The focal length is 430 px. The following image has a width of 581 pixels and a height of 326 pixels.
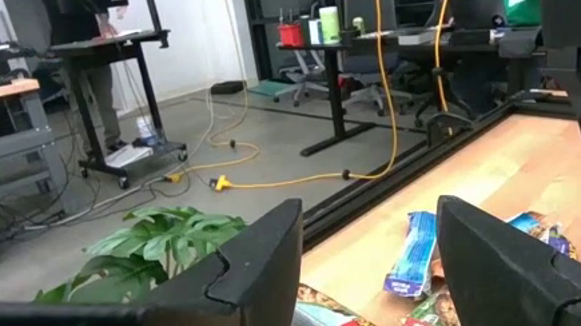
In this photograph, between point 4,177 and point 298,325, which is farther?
point 4,177

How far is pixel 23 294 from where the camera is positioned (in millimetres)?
2096

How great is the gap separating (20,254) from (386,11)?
8.285 ft

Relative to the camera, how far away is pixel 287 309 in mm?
89

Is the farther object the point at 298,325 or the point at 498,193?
the point at 498,193

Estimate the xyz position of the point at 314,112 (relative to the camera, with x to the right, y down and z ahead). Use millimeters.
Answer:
(250, -505, 4325)

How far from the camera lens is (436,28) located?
2.07 m

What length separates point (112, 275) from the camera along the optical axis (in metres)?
0.30

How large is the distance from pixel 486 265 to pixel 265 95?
5.24 m

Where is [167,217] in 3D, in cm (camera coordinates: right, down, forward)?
(-8.7, 3.8, 32.0)

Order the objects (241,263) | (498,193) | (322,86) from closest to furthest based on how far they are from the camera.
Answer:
(241,263), (498,193), (322,86)

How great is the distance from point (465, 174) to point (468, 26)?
1474 mm

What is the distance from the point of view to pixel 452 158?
23.81 inches

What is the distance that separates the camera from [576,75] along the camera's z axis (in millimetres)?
264

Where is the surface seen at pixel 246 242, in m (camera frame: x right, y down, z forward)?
(-0.008, 0.014, 0.079)

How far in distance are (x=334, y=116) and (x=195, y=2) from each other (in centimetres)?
266.1

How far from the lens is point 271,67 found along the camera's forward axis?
5.51 meters

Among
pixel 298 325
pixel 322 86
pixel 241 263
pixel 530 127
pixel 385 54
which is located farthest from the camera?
pixel 322 86

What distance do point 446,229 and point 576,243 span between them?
1.219 ft

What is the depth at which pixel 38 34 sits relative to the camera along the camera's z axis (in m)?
3.89

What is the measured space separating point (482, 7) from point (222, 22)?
402.3cm

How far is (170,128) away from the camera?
14.596 feet
